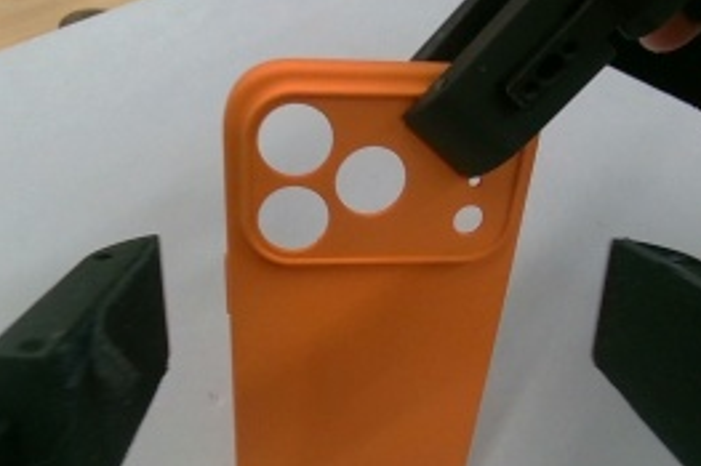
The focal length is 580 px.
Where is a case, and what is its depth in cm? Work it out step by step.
Pixel: (363, 304)
Opposite edges: (227, 295), (505, 295)
Span in the image = 505 − 227 = 278 px
Actual span ≈ 7.3 cm
Depth = focal length × actual span / span in the image = 580 × 7.3 / 278 = 15.2 cm
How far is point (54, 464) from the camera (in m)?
0.070
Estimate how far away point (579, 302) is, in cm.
29.4
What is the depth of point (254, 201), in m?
0.134
